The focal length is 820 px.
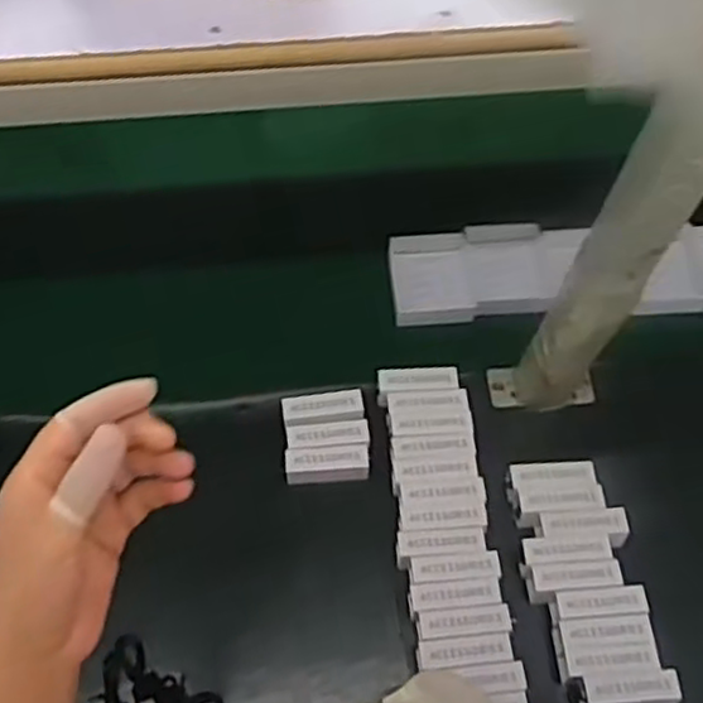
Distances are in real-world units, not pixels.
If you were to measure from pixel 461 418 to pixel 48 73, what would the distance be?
493 mm

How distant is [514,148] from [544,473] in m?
0.384

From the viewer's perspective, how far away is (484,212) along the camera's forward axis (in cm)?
96.6

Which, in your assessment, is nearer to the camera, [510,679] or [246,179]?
[510,679]

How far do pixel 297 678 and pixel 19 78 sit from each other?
1.788 ft

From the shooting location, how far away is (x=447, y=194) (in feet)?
3.183

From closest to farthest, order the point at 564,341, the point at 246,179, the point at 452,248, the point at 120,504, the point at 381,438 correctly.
the point at 120,504, the point at 564,341, the point at 381,438, the point at 452,248, the point at 246,179

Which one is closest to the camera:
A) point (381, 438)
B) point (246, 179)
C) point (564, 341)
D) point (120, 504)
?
point (120, 504)

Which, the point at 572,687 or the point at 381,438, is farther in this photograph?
the point at 381,438

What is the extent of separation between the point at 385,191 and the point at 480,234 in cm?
15.7

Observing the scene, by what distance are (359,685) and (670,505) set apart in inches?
13.98

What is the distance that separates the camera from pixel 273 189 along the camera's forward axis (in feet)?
3.213

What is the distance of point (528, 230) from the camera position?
88.1 cm

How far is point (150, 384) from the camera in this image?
406mm

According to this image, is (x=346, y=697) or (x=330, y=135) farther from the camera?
(x=330, y=135)

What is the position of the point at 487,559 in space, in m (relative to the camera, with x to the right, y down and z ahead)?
(0.116, 0.176, 0.725)

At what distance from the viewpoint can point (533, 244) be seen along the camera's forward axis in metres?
0.884

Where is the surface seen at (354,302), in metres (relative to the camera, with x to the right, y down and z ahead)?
(0.003, -0.063, 1.016)

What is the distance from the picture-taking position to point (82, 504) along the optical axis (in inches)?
14.88

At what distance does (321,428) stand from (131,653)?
0.250 m

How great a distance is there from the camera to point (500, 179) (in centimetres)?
95.0

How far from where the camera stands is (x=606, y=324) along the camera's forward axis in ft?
2.120

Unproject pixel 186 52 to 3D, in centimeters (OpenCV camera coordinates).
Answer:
(-8.7, -15.7, 41.6)
